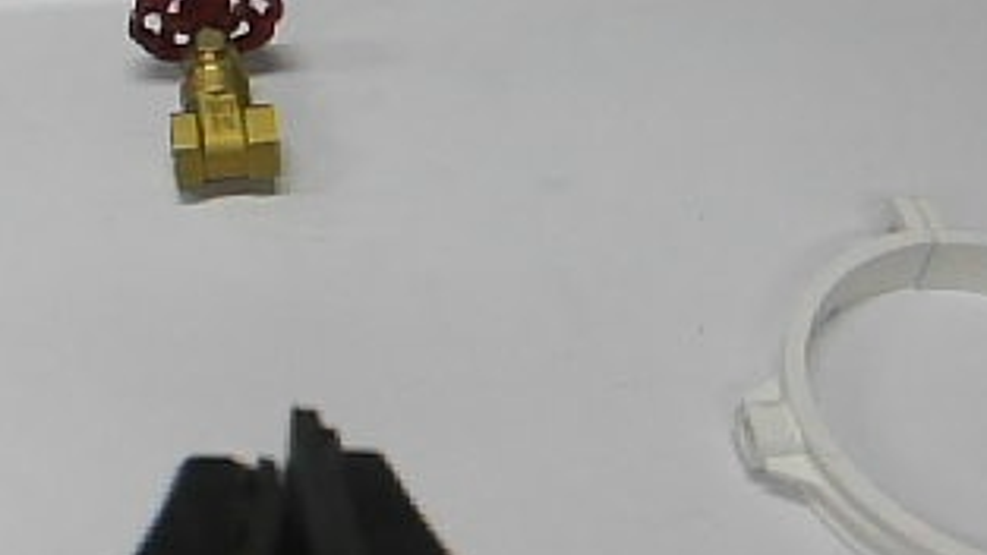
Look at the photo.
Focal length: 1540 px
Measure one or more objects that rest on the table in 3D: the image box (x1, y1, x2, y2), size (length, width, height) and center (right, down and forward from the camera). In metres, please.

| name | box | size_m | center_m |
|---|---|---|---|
| brass valve | [170, 28, 281, 192] | [0.048, 0.033, 0.026] | [-0.086, -0.053, 0.495] |

